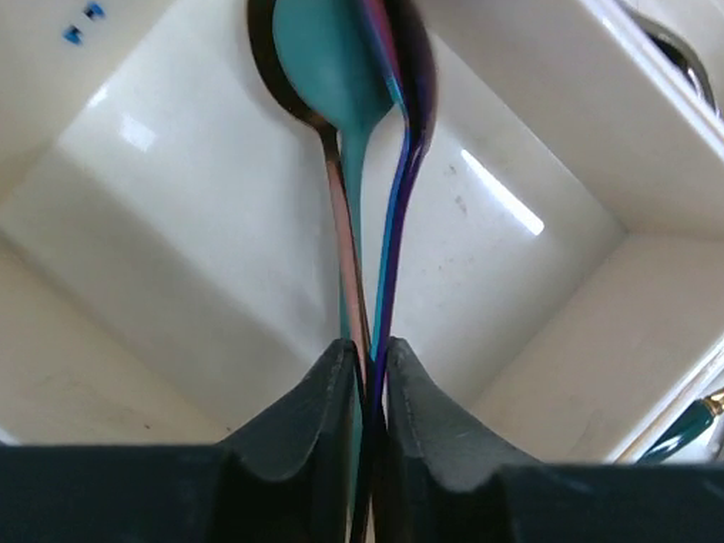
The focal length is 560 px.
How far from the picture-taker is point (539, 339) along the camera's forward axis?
0.188 metres

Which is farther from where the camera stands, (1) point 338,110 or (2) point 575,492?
(1) point 338,110

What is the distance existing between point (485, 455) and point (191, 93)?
5.57 inches

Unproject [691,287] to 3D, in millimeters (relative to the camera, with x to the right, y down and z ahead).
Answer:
(86, 4, 143)

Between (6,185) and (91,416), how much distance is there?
2.98 inches

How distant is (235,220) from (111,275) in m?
0.043

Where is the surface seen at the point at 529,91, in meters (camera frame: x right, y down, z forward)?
(0.048, -0.052, 0.160)

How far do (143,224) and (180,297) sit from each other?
0.025 metres

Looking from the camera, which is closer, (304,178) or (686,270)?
(686,270)

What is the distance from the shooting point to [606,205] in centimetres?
18.0

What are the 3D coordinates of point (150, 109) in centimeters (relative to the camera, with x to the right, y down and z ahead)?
(-6.4, -4.9, 16.9)

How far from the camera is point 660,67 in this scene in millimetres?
113

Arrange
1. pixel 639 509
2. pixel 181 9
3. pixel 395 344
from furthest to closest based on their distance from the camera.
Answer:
pixel 181 9
pixel 395 344
pixel 639 509

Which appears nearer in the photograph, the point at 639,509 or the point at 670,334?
the point at 639,509

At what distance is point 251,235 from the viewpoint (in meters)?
0.177

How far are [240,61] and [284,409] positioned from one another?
117 mm

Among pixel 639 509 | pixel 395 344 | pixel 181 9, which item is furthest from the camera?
pixel 181 9

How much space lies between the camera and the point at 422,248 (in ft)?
0.597

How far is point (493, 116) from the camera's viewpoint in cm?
17.8

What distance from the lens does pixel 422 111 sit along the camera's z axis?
14.8 cm

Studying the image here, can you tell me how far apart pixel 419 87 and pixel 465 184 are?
43 mm

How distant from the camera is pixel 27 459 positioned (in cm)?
3.4

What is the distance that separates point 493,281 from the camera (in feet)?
0.608
